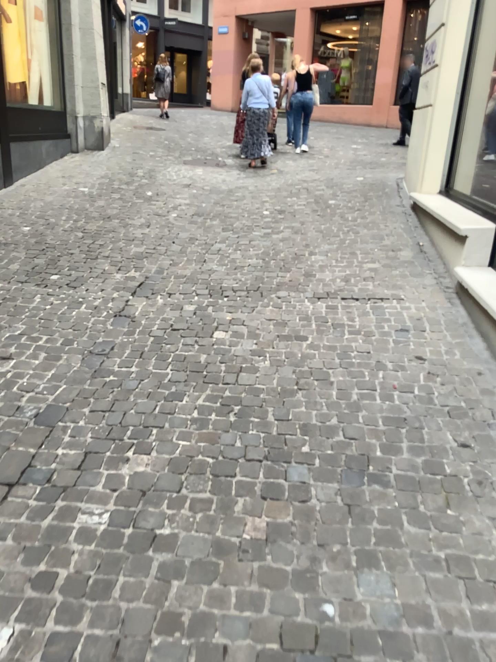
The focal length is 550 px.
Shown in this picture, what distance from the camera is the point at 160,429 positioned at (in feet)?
8.08

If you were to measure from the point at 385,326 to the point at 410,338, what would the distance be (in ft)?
0.71

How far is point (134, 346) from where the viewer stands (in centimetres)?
319

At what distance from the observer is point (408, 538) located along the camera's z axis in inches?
74.1

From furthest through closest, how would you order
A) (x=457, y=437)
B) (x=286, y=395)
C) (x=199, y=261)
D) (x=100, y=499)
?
(x=199, y=261)
(x=286, y=395)
(x=457, y=437)
(x=100, y=499)

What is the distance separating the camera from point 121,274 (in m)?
4.27

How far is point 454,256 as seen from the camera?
164 inches

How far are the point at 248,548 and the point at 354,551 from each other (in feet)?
1.17

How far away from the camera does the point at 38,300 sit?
376cm

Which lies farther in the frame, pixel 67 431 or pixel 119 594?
pixel 67 431

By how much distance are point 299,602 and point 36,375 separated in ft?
6.06

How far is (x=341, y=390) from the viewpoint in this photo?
108 inches

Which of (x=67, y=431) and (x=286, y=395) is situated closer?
(x=67, y=431)

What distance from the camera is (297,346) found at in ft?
10.5

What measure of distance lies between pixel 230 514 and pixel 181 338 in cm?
149

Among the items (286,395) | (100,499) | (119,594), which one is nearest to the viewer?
(119,594)

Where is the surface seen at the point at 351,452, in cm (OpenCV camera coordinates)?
(44, 54, 230)

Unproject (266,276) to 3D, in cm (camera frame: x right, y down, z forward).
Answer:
(15, -36, 423)

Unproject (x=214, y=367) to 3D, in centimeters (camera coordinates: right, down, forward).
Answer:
(-18, 24, 297)

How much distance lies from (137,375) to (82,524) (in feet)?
3.54

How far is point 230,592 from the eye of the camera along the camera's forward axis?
5.48 feet

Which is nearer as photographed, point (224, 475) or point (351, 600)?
point (351, 600)

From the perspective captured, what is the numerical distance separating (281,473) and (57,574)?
2.93ft
